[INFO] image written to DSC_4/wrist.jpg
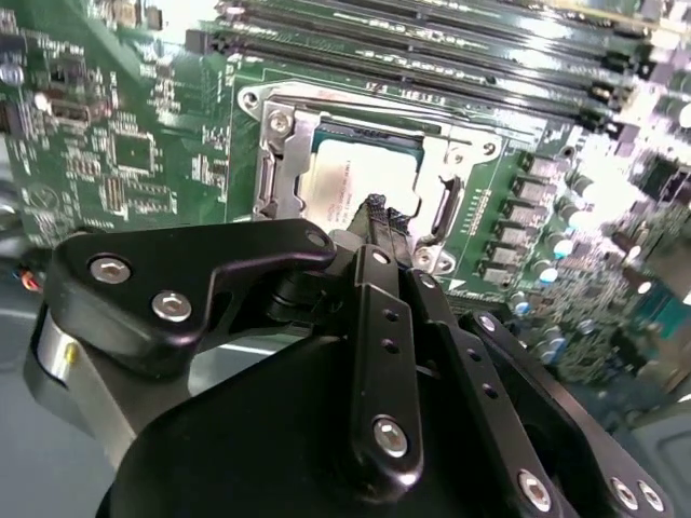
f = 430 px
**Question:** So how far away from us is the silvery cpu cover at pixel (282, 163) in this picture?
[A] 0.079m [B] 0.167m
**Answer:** [B]

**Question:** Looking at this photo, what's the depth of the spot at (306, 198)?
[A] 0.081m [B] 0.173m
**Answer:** [B]

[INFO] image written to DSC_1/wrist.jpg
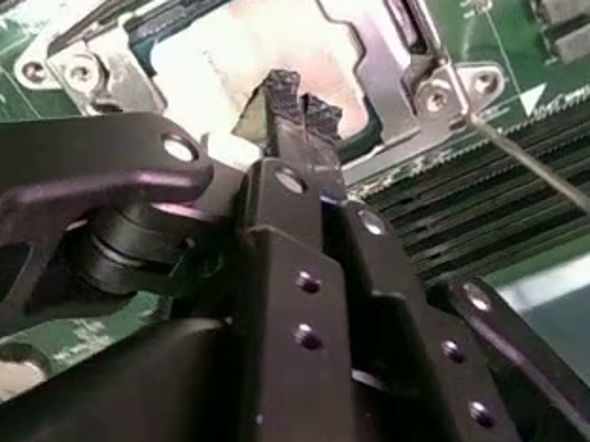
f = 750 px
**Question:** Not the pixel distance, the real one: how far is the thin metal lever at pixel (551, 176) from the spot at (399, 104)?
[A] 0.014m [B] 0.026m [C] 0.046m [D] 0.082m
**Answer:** [C]

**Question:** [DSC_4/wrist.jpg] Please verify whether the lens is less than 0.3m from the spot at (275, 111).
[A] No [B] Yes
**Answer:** [B]

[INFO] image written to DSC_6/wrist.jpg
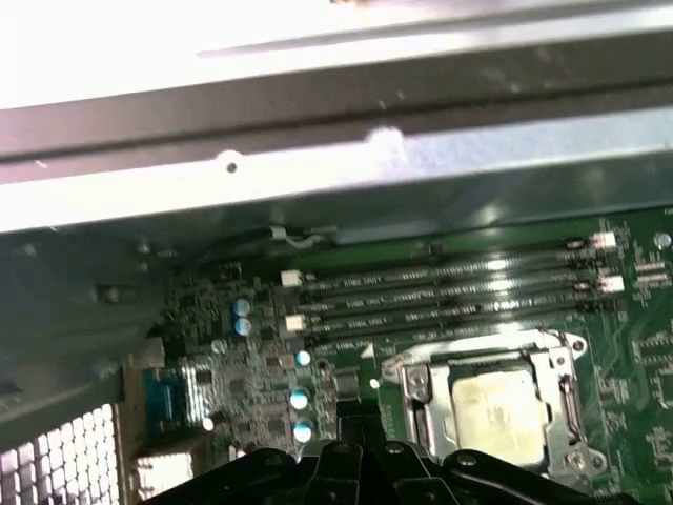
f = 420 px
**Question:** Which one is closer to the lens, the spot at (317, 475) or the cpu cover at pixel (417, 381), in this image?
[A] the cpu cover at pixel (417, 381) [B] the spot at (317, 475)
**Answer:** [B]

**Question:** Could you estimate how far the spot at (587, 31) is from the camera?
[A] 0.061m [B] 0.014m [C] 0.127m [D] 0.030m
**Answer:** [A]

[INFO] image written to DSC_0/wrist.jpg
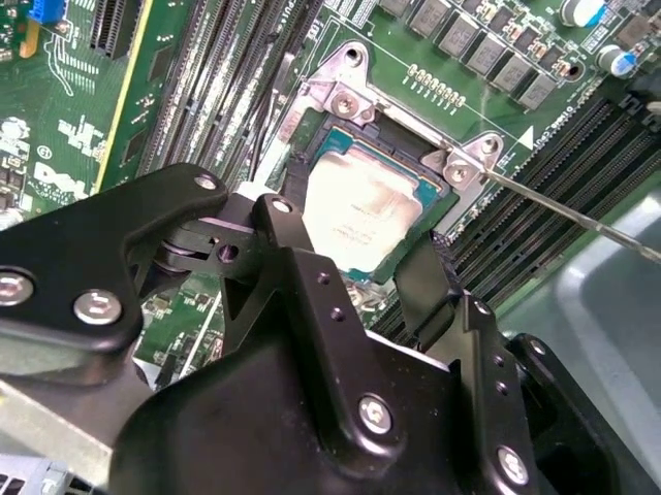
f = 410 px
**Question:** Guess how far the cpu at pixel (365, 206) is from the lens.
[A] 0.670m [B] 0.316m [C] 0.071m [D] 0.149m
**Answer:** [D]

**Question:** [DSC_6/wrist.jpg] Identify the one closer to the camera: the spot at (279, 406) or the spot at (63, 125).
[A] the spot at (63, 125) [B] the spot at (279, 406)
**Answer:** [A]

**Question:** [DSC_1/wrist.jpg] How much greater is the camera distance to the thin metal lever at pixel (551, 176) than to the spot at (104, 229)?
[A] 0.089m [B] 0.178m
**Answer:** [A]

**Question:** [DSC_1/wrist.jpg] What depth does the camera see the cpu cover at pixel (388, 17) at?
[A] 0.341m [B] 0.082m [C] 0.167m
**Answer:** [C]

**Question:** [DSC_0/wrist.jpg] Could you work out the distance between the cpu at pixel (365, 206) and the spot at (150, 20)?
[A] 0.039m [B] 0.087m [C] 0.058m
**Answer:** [B]

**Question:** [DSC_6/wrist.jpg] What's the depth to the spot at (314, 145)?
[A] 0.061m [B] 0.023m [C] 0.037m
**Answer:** [A]

